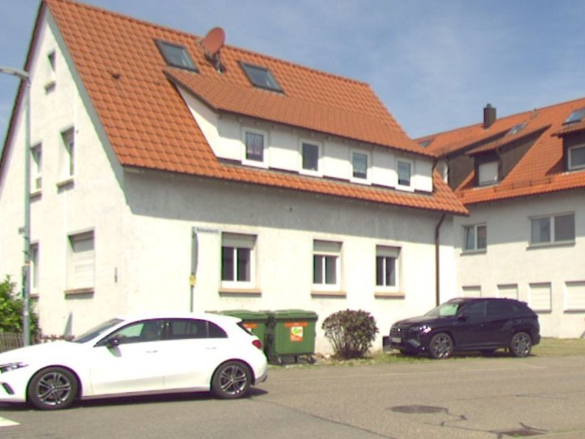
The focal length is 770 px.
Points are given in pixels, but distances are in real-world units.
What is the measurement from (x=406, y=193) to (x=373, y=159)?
5.38ft

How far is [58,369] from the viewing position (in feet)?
39.1

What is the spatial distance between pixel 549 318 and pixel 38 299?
19.9 meters

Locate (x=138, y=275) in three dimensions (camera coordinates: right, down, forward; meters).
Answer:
(-3.42, 1.25, 18.06)

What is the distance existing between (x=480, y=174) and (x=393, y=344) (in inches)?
681

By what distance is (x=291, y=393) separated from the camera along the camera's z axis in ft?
45.6

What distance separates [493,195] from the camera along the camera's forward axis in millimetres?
33948

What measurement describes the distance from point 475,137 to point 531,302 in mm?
12989

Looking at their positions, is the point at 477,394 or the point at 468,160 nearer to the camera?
the point at 477,394

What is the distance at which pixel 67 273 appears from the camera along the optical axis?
67.4ft

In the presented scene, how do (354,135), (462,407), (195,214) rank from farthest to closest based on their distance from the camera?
(354,135), (195,214), (462,407)

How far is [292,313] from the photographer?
743 inches

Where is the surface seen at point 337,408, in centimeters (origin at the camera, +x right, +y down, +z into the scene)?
(68, 278, 1148)

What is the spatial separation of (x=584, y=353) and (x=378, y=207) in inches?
325

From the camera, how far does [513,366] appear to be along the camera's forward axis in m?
19.3

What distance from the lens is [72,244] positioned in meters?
20.7

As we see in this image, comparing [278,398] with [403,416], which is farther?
[278,398]

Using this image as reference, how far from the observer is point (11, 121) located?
2403 cm

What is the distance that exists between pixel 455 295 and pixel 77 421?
622 inches

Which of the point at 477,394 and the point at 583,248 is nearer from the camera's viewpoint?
the point at 477,394

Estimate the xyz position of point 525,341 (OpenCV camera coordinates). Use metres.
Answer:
(6.53, 3.30, 20.78)

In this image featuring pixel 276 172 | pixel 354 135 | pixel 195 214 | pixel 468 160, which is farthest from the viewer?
pixel 468 160

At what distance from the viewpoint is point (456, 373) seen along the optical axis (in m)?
17.7
